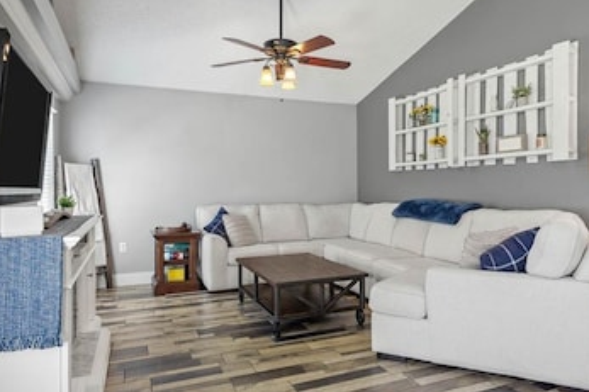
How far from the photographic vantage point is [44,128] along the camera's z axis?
293 cm

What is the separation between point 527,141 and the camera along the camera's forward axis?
3753 mm

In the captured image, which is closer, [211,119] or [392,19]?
[392,19]

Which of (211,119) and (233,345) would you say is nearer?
(233,345)

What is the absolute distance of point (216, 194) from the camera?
6.04 m

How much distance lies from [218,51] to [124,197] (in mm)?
2017

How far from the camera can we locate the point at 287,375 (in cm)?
282

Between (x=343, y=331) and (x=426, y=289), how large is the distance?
0.98 m

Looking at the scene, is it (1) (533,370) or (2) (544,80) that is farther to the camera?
(2) (544,80)

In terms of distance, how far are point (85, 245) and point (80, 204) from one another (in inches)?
87.1

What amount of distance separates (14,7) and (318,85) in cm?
375

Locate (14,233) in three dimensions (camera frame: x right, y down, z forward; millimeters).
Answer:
(-1173, 154, 2123)

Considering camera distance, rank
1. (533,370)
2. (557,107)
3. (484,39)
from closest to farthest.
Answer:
1. (533,370)
2. (557,107)
3. (484,39)

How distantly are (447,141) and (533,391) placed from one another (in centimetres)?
277

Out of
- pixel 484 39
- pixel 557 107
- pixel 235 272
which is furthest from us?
pixel 235 272

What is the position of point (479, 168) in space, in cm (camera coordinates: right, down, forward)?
(181, -27, 441)

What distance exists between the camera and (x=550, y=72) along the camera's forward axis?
349 centimetres

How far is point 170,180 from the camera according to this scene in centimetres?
582

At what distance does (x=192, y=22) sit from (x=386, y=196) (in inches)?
123

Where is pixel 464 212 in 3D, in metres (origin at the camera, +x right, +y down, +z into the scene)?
(1.61, 0.16, 4.29)

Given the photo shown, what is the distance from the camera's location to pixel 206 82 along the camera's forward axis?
222 inches

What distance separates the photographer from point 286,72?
3.63 meters

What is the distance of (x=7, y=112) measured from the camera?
7.27 ft
